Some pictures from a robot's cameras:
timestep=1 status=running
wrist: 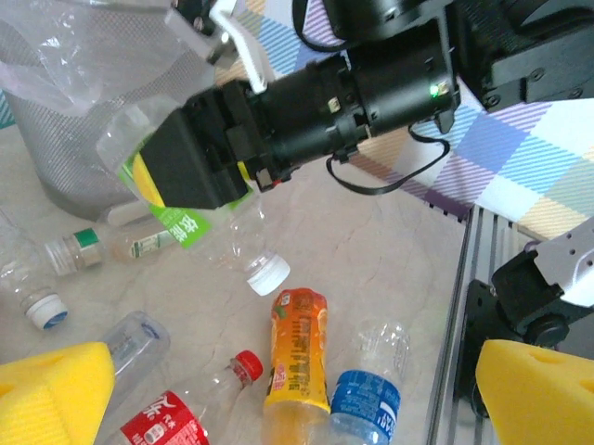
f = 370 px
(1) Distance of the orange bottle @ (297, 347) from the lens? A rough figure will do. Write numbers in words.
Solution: thirty-six centimetres
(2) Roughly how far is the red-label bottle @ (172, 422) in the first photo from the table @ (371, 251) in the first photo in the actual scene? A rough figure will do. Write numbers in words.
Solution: thirty-seven centimetres
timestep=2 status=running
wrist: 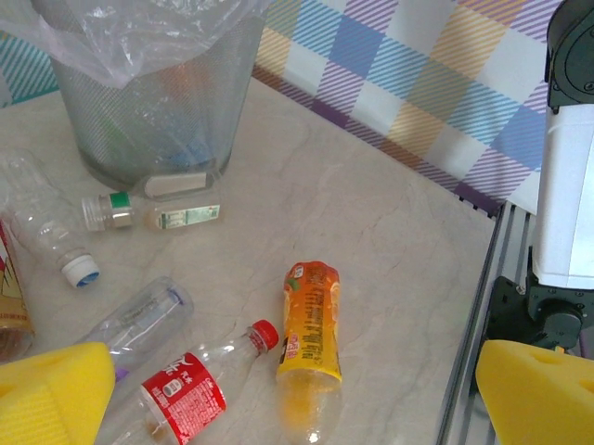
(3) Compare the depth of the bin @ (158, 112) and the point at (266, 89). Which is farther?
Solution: the point at (266, 89)
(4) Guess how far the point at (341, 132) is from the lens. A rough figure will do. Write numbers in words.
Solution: seventy centimetres
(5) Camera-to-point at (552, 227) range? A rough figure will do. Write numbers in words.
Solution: thirty-four centimetres
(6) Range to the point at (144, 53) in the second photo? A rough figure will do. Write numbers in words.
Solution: thirty-one centimetres
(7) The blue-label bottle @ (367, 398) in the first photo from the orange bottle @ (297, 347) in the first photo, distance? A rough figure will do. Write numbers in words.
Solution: eight centimetres
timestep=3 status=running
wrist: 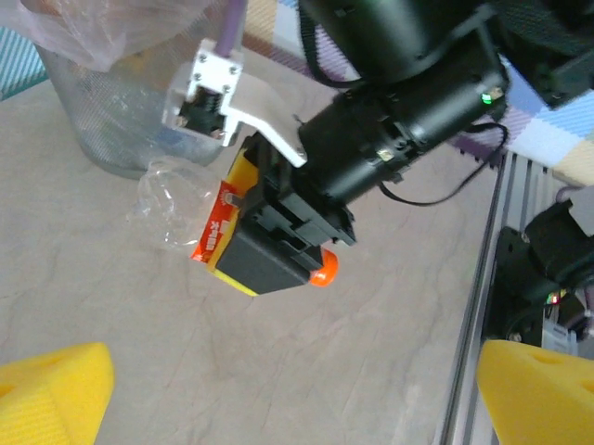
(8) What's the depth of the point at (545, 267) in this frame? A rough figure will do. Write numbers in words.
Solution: forty-two centimetres
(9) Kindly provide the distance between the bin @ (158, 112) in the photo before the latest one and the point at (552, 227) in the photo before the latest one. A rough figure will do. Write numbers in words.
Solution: forty-one centimetres
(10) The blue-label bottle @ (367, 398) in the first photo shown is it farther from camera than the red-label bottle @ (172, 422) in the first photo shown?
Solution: yes
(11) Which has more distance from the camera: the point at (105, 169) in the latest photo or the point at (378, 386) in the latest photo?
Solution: the point at (105, 169) in the latest photo
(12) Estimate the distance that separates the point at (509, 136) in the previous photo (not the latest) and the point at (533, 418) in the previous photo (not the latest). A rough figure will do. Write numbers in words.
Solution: sixty-eight centimetres
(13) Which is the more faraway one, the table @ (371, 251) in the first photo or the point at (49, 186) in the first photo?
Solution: the table @ (371, 251) in the first photo
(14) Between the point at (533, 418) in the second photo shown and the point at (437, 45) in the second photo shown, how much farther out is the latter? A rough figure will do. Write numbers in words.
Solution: fifty-four centimetres
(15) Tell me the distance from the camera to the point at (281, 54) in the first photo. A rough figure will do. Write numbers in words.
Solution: seventy-two centimetres
